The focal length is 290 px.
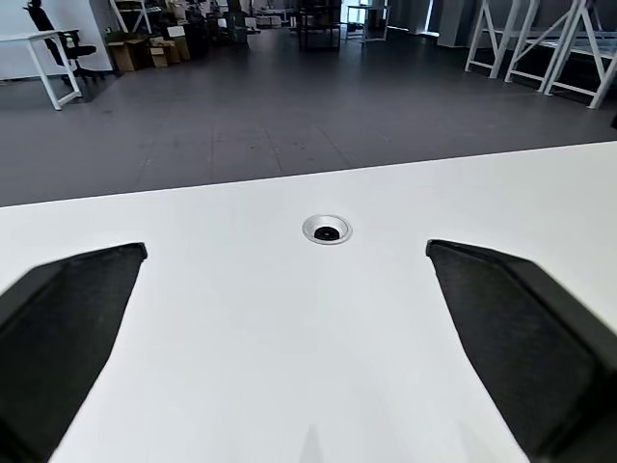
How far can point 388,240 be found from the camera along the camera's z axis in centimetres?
35.1

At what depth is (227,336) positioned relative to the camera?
252mm

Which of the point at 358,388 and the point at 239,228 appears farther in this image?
the point at 239,228

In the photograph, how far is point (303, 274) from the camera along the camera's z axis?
309 mm

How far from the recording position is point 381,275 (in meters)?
0.306

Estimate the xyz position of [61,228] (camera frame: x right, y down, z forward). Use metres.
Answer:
(-0.319, -0.022, 0.378)

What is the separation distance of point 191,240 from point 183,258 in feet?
0.107

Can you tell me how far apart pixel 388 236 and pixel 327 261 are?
0.090 meters

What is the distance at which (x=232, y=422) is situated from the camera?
0.200 meters

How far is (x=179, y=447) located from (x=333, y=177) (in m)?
0.399

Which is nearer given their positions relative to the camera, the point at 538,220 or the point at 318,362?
the point at 318,362

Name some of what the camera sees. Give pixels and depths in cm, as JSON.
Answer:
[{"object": "table", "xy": [240, 338], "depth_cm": 25.0}, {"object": "round grommet", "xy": [327, 229], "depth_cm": 37.2}]

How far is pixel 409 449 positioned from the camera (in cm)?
18.5

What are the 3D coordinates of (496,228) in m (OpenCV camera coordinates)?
(0.237, -0.021, 0.369)

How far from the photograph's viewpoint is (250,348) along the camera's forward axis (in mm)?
242

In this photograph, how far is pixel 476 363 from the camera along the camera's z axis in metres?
0.075

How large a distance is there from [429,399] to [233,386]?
142 mm

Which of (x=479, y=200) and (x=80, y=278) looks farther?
(x=479, y=200)
